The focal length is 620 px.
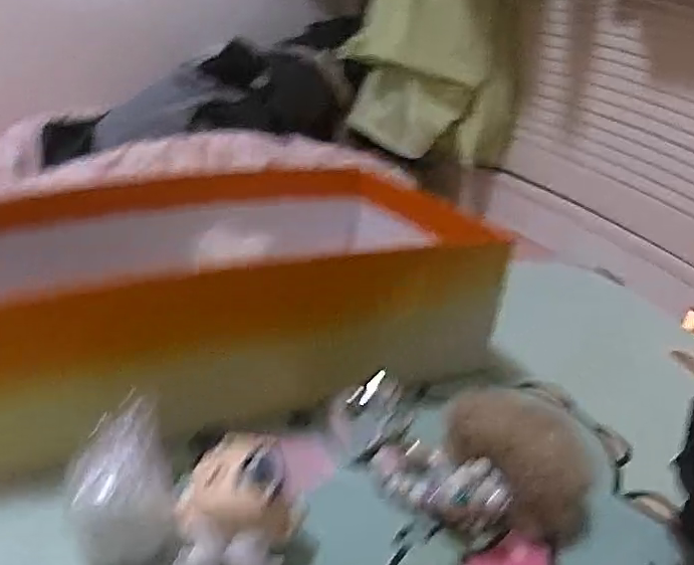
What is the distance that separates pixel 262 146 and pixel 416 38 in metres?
0.510

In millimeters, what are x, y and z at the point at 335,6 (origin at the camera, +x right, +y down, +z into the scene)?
(-3, -738, 1535)

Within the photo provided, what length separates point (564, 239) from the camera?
1.097 m

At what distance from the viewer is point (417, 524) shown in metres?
0.187

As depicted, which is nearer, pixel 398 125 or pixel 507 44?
pixel 507 44

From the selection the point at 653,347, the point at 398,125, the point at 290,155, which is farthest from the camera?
the point at 398,125

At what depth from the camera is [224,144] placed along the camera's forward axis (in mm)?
757

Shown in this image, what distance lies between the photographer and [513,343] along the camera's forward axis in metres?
0.327

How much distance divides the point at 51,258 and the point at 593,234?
3.157 feet

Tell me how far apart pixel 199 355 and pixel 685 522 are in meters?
0.169

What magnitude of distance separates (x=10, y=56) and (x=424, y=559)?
1392mm

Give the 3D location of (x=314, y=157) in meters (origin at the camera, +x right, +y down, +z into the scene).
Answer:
(-0.039, -0.172, 0.838)

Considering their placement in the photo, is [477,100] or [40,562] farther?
[477,100]

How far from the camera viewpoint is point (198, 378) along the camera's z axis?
0.203 meters

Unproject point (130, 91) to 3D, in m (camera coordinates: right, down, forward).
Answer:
(-0.479, -0.468, 1.351)

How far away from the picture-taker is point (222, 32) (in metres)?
1.415

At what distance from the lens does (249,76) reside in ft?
4.046

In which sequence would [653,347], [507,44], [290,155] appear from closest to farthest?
1. [653,347]
2. [290,155]
3. [507,44]

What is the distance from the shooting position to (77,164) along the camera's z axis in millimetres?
703

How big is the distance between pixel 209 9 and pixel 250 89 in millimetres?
335

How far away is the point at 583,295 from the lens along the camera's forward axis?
419 millimetres

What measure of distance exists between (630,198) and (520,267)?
643 millimetres

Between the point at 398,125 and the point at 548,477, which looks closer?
the point at 548,477
